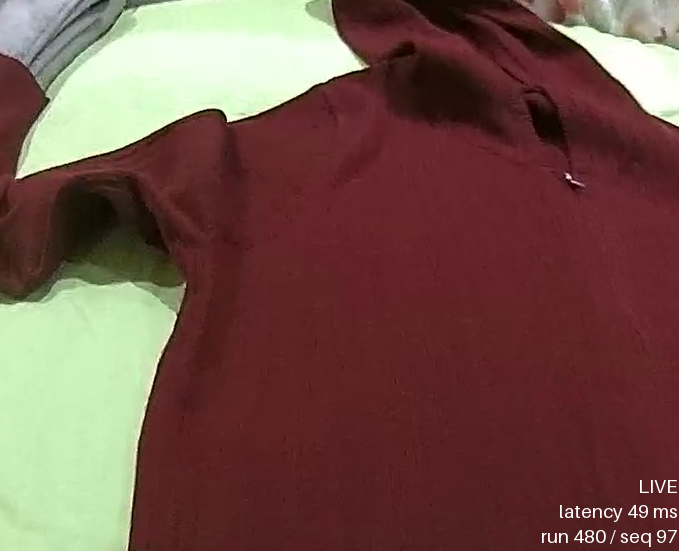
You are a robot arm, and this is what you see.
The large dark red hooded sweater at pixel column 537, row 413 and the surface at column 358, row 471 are 8.0 cm apart.
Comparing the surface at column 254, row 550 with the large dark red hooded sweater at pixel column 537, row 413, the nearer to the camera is the surface at column 254, row 550.
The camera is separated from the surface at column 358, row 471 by 21.9 cm.
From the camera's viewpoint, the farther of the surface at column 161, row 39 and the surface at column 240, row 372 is the surface at column 161, row 39.
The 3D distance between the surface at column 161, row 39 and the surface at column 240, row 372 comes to 42.1 cm.
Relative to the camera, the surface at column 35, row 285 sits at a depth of 30.9 cm.
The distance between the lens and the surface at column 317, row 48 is 51.7 cm.
